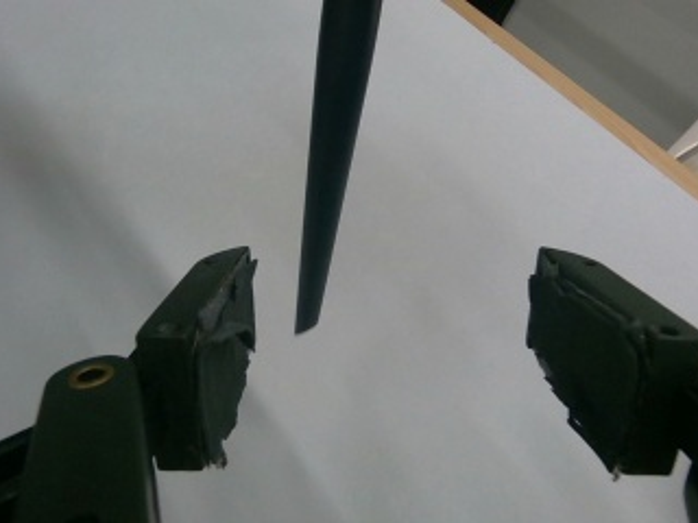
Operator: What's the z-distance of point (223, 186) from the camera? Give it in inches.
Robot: Approximately 9.3 inches.
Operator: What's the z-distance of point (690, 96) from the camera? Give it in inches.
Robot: Approximately 54.0 inches.
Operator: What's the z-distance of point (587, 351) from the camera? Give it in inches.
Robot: Approximately 3.2 inches.
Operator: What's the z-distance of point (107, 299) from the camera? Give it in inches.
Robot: Approximately 7.2 inches.
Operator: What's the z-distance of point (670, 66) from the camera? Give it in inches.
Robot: Approximately 54.3 inches.
